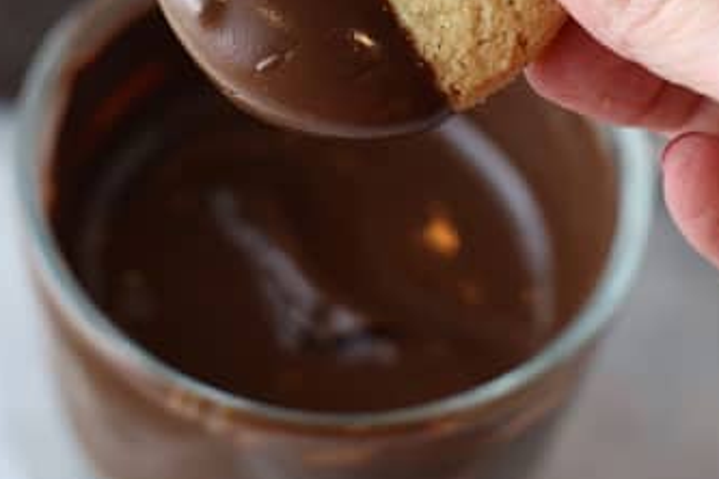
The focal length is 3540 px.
Prompt: Would the melted chocolate @ 309,311 be more than 70 centimeters from the camera in this shot? True or false?
Response: false

Prompt: camera to the glass cup distance pls
Response: 50 centimeters

Prompt: how far away is the glass cup @ 299,473 from the melted chocolate @ 309,311
Response: 3 centimeters

Prompt: How far do you reckon pixel 311,365 is from pixel 640,406?
Response: 9 centimeters

Prompt: How far is pixel 311,365 from where the picture was taken?
Response: 52 centimeters

Prompt: Judge whether pixel 283,307 lies more than 22 centimeters away from the camera. True or false?
Response: true

